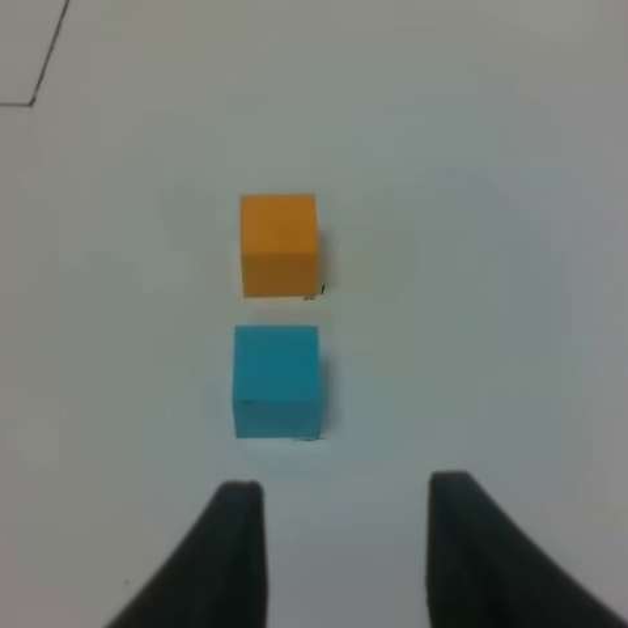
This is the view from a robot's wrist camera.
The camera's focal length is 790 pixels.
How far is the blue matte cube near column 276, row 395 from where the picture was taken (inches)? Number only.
14.2
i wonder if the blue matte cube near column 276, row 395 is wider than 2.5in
No
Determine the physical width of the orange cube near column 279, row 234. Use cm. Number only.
4.0
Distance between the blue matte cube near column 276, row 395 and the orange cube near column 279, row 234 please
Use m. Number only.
0.095
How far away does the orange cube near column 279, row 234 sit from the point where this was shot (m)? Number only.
0.415
